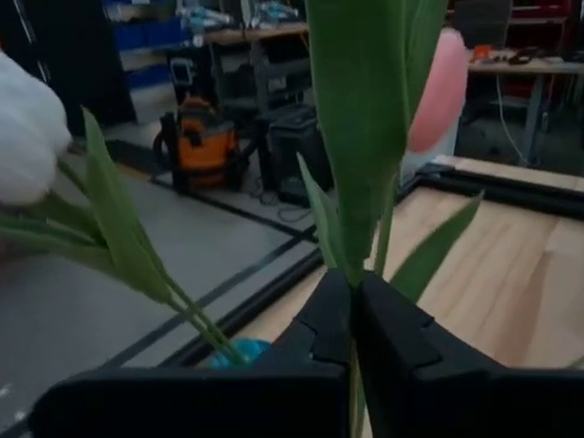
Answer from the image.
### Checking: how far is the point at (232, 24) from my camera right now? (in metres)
I'd estimate 3.599 metres.

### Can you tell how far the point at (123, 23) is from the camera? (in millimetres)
Close to 4527 millimetres.

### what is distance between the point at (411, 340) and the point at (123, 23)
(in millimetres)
Roughly 5323 millimetres in a straight line.

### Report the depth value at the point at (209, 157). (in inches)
Depth: 106.9 inches.

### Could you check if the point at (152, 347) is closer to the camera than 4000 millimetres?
yes

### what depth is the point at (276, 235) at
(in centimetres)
The depth is 225.4 centimetres.

